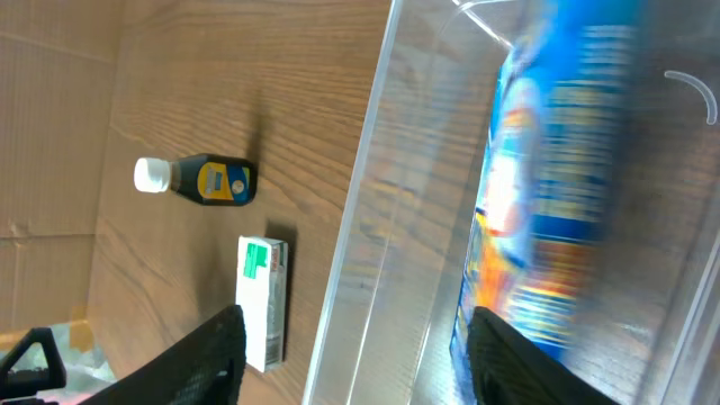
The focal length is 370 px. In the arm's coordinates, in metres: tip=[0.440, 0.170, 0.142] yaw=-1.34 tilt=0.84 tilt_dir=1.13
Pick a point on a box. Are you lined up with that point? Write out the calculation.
Box: at (261, 251)
Going straight down, the gripper lands at: (531, 274)
Error right in the image ≈ -0.224 m
Error up in the image ≈ 0.001 m
Image right, in the arm's axes = (cos(yaw), sin(yaw)) = (cos(-1.34), sin(-1.34)) = (0.229, -0.973)
Image up, in the arm's axes = (-sin(yaw), cos(yaw)) = (0.973, 0.229)
Move = error right * image right + error up * image up = -0.224 * (0.229, -0.973) + 0.001 * (0.973, 0.229) = (-0.050, 0.218) m
New position = tip + move = (0.440, 0.170) + (-0.050, 0.218) = (0.390, 0.388) m
Length of the move = sqrt((-0.050)^2 + 0.218^2) = 0.224 m
Lined up (within 0.02 m)? 0.224 >= 0.02, so no
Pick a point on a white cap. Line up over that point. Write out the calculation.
White cap: at (151, 168)
Going straight down, the gripper lands at: (531, 274)
Error right in the image ≈ -0.281 m
Error up in the image ≈ 0.074 m
Image right, in the arm's axes = (cos(yaw), sin(yaw)) = (cos(-1.34), sin(-1.34)) = (0.229, -0.973)
Image up, in the arm's axes = (-sin(yaw), cos(yaw)) = (0.973, 0.229)
Move = error right * image right + error up * image up = -0.281 * (0.229, -0.973) + 0.074 * (0.973, 0.229) = (0.008, 0.290) m
New position = tip + move = (0.440, 0.170) + (0.008, 0.290) = (0.448, 0.460) m
Length of the move = sqrt(0.008^2 + 0.290^2) = 0.290 m
Lined up already (within 0.02 m)? 0.290 >= 0.02, so no
